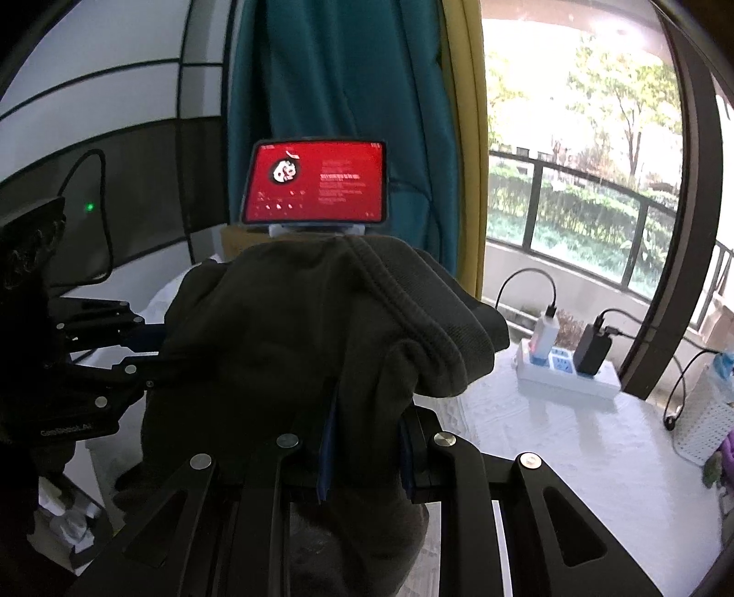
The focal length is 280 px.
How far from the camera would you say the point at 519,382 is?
35.2 centimetres

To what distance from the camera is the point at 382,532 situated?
0.083m

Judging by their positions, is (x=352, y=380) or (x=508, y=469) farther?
(x=352, y=380)

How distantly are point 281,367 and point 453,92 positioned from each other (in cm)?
37.3

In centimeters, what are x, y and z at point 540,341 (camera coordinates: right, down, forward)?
(25.1, 4.1, 34.8)

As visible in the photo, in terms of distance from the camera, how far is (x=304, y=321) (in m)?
0.135

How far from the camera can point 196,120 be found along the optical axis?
0.370 m

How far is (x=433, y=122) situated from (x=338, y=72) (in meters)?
0.270

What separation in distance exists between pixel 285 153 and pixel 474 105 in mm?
327

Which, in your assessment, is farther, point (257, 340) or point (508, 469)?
point (257, 340)

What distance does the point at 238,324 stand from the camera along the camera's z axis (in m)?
0.138

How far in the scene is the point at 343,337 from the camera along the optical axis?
122 millimetres

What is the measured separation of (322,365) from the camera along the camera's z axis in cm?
12.5

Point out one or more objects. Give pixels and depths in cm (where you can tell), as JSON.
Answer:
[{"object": "garment", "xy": [285, 349], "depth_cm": 13.3}, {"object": "white basket", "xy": [707, 427]}, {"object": "red screen", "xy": [317, 182], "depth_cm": 43.1}, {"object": "white-covered table", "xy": [574, 464], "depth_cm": 22.6}]

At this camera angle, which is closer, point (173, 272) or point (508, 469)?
point (508, 469)

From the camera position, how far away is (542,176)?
1.395 meters

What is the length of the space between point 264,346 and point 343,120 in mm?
514

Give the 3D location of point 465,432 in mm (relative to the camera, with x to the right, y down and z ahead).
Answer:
(113, 136, 285)
